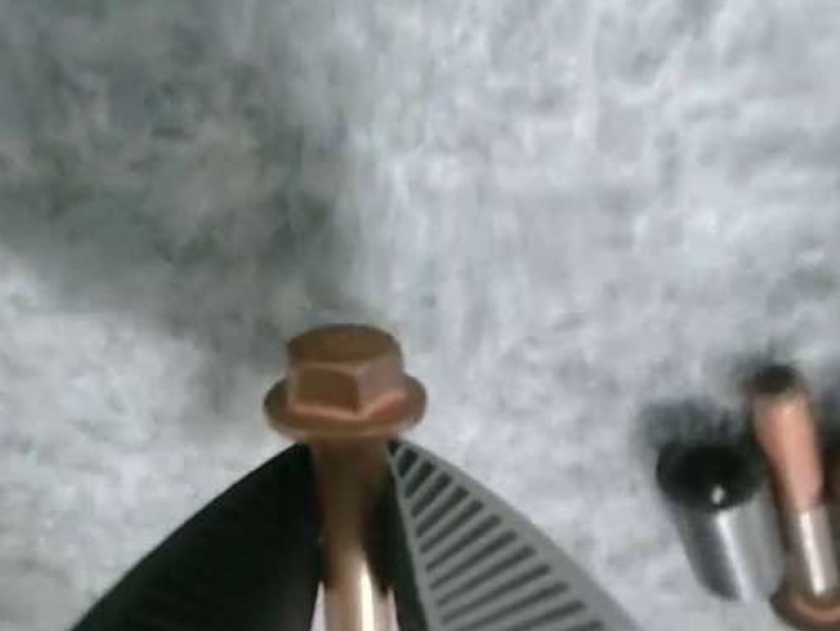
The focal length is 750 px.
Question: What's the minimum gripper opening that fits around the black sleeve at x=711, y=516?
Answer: 1.7 cm

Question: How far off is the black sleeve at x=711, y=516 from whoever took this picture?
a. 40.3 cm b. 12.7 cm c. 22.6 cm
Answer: b.

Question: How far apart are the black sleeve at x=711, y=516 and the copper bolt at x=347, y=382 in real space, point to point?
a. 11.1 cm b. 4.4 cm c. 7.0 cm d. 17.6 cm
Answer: c.

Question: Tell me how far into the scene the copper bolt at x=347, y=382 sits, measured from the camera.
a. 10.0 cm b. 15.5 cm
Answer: a.

